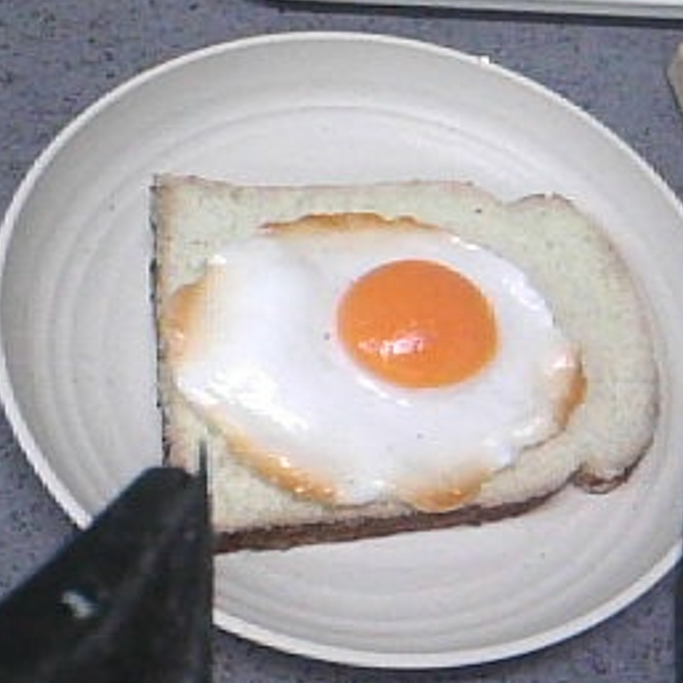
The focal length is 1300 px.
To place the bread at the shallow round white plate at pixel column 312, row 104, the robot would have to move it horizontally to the left in the image.
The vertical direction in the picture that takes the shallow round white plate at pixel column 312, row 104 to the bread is down.
